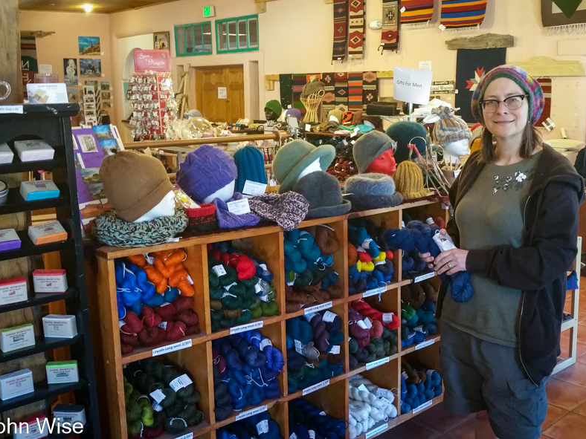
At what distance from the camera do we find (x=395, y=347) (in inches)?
114

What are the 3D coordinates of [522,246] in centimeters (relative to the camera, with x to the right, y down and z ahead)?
(70, 8, 189)

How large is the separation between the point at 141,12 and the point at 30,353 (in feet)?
36.6

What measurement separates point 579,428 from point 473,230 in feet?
5.15

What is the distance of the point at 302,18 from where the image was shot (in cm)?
902

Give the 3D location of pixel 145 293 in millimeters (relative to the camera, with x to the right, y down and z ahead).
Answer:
(-517, 258, 2215)

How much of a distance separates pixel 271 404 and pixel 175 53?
990cm

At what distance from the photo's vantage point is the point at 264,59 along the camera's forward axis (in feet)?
31.9

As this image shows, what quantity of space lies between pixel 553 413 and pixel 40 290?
2492mm

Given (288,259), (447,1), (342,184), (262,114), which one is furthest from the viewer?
(262,114)

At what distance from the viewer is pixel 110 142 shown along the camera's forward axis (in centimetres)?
259

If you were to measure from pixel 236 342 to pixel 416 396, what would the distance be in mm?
1020

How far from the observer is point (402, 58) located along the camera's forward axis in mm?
7854

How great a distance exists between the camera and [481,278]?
77.9 inches

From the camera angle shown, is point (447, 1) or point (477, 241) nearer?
point (477, 241)

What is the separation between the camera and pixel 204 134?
247 inches

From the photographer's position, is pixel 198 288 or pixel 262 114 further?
pixel 262 114

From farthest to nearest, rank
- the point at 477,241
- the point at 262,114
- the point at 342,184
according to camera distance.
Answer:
the point at 262,114
the point at 342,184
the point at 477,241

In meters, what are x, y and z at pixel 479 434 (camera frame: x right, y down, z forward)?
(0.67, 0.77, 2.21)

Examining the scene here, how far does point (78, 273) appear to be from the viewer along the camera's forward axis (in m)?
2.02

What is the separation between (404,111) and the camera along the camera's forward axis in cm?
522

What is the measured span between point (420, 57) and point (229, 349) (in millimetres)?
6004

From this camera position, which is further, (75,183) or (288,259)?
(288,259)
